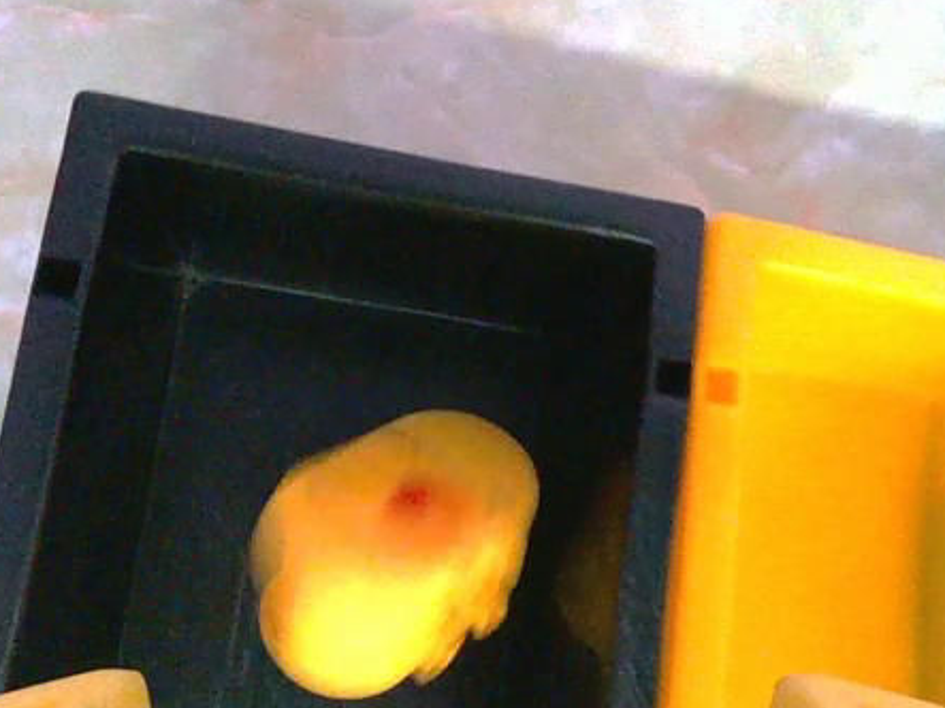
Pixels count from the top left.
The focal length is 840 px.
[request] How much space is there between your fingertips and the orange-yellow rectangular plastic bin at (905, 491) (centimetres)? Roughly is fine.
[reply] 20
[request] what sideways move puts the gripper in line with the black container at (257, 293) (centimetres)? Roughly is fine.
[reply] 5 left
[request] What is the remaining forward travel for the fingers to reach the black container (centimetres)? Roughly is fine.
[reply] 14
